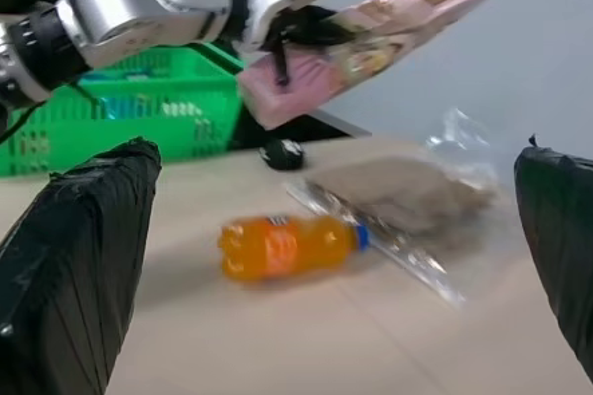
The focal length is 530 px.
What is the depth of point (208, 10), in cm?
38.6
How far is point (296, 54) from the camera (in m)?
0.43
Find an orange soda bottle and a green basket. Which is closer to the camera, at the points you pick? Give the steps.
Orange soda bottle: pixel (264, 247), depth ≈ 48.5 cm
Green basket: pixel (184, 105), depth ≈ 76.3 cm
Depths: 48.5 < 76.3
Closer: orange soda bottle
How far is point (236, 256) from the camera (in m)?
0.49
